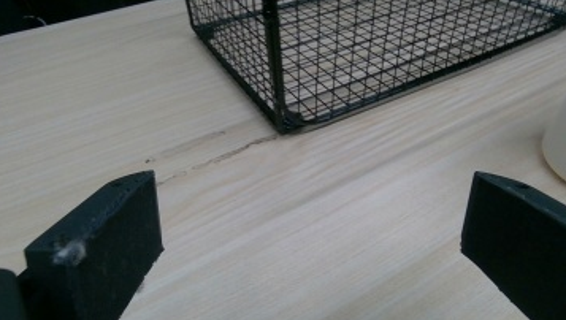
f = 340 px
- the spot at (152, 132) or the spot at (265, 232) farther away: The spot at (152, 132).
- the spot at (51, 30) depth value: 38.9cm.
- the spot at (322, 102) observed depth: 24.8cm.
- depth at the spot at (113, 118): 25.7cm.
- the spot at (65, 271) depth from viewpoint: 5.5cm.
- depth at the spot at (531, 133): 22.2cm.
